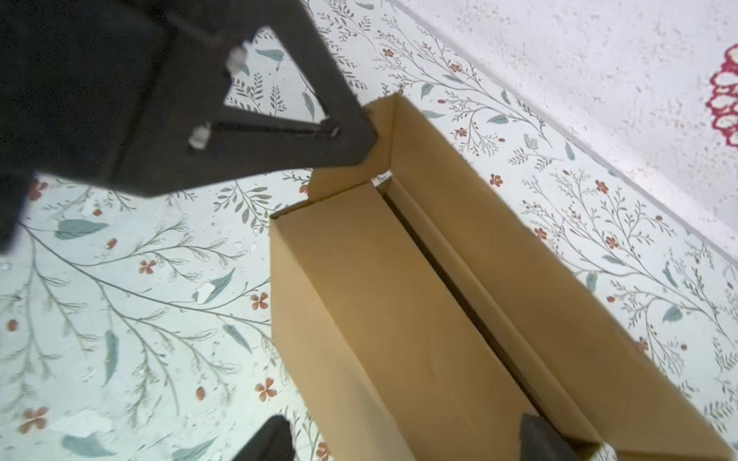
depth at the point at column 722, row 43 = 327 millimetres
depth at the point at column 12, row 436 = 231 millimetres
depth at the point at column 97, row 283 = 278 millimetres
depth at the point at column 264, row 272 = 298 millimetres
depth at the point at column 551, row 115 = 477 millimetres
